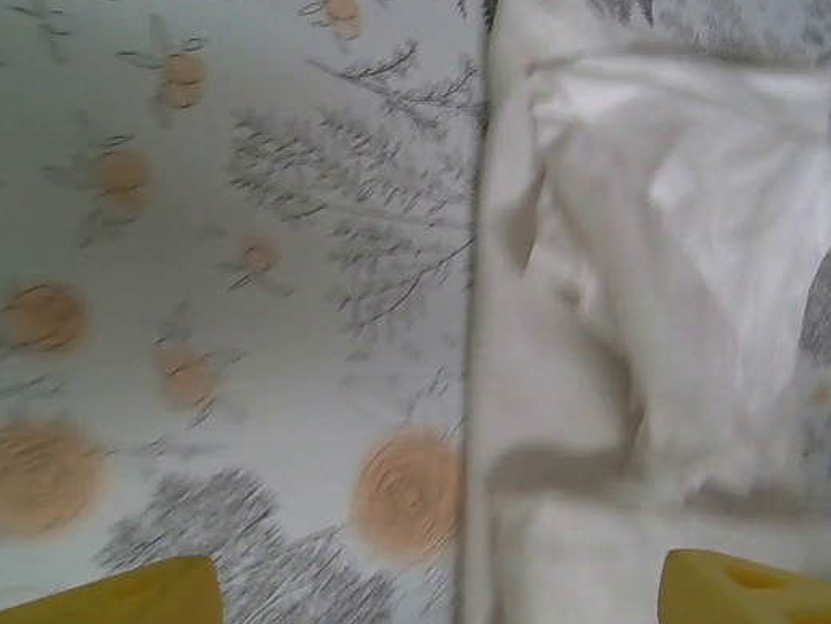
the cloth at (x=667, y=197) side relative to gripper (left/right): Right.
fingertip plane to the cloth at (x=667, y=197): 0.19 m.
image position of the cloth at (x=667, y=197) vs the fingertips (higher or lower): Higher.
